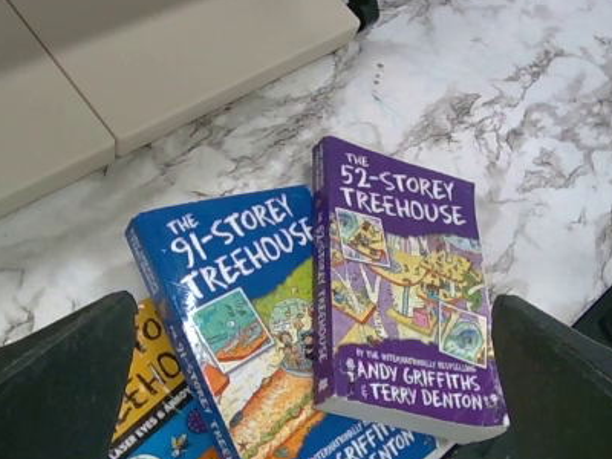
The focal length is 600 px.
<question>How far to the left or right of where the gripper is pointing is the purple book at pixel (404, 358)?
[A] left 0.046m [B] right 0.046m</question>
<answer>B</answer>
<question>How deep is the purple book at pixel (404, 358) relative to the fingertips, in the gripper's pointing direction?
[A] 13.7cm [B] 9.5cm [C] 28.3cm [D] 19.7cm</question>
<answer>B</answer>
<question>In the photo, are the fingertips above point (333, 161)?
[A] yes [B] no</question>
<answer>B</answer>
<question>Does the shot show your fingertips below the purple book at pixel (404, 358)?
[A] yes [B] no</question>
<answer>B</answer>
